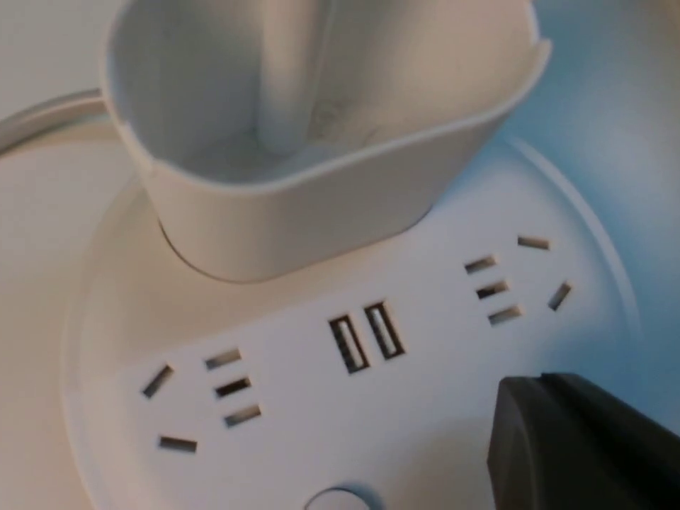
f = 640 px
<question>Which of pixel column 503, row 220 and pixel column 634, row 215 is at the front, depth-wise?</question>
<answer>I'd say pixel column 503, row 220.</answer>
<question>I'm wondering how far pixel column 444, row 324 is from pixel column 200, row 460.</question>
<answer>approx 2.3 inches</answer>
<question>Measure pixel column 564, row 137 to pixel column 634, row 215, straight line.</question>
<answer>That's roughly 1.1 inches.</answer>
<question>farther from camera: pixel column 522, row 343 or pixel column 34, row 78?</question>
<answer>It's pixel column 34, row 78.</answer>
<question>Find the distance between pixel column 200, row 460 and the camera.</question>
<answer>Its depth is about 4.9 inches.</answer>
